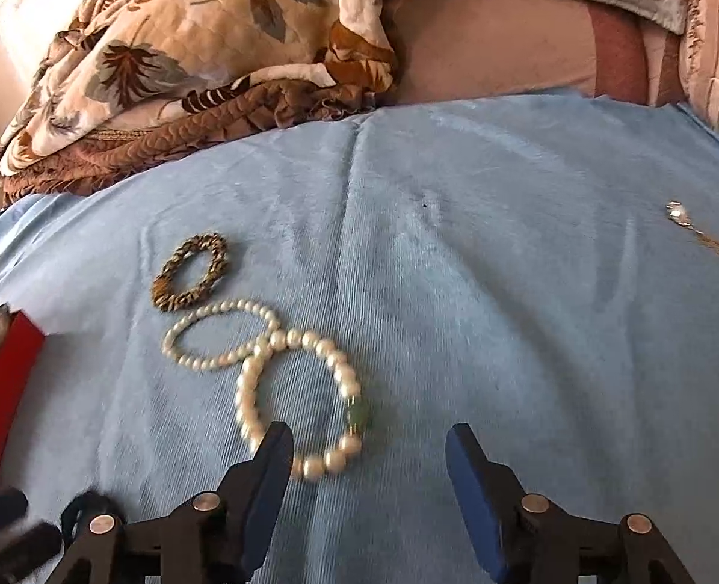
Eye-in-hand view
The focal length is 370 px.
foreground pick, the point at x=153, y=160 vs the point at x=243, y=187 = The point at x=243, y=187.
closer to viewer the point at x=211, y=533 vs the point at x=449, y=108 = The point at x=211, y=533.
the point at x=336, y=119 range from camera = 368 millimetres.
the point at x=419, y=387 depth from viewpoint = 150 millimetres.
